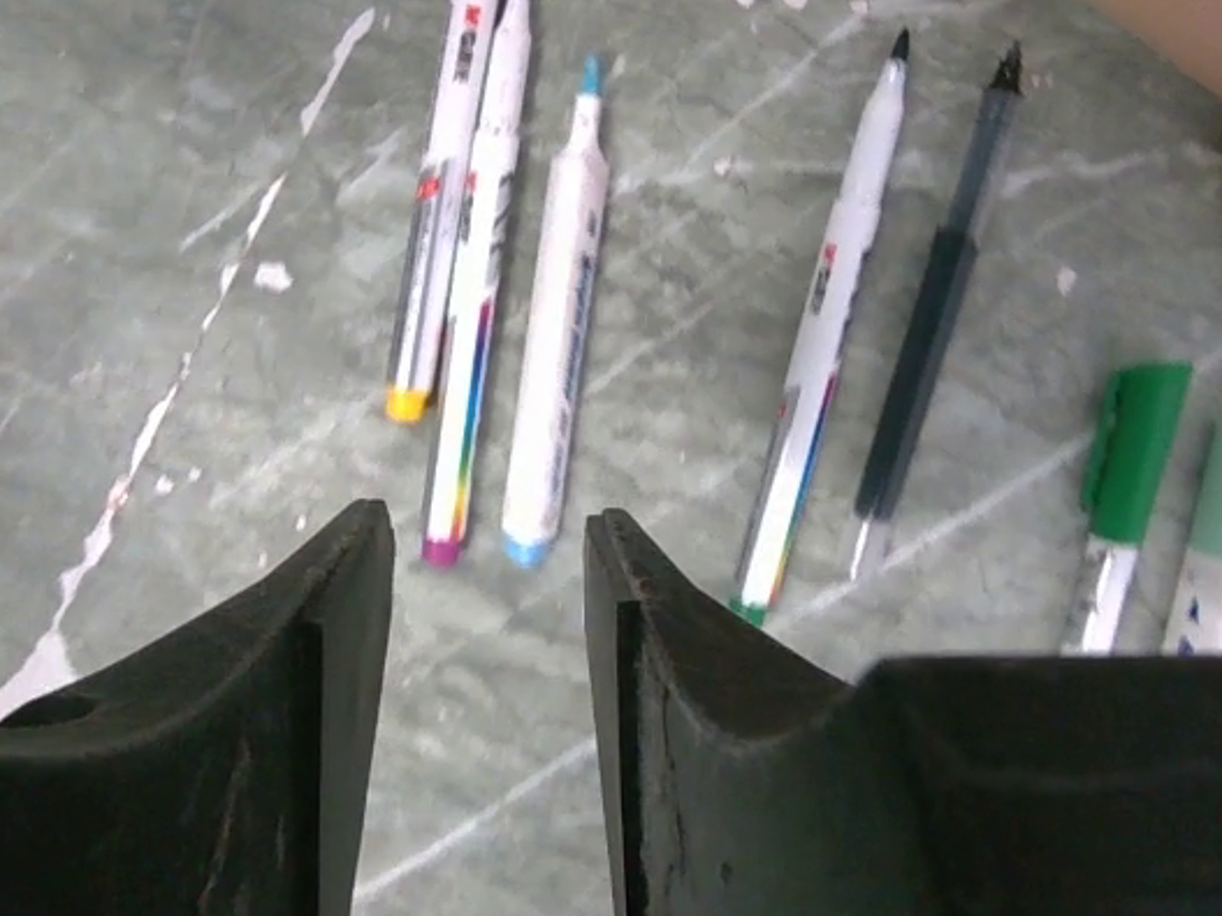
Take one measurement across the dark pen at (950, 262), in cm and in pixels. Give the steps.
Actual span ≈ 12.1 cm
Edge pixels: (853, 579), (1017, 44)
Span in the image = √((1017 - 853)² + (579 - 44)²) = 560 px
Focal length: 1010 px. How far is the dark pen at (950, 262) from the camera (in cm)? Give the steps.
Distance from the camera = focal length × actual span / span in the image = 1010 × 12.1 / 560 = 21.8 cm
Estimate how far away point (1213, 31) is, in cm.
18.3
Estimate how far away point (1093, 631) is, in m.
0.227
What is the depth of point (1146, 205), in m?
0.214
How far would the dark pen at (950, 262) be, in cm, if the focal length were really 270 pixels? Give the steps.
Distance from the camera = focal length × actual span / span in the image = 270 × 12.1 / 560 = 5.8 cm
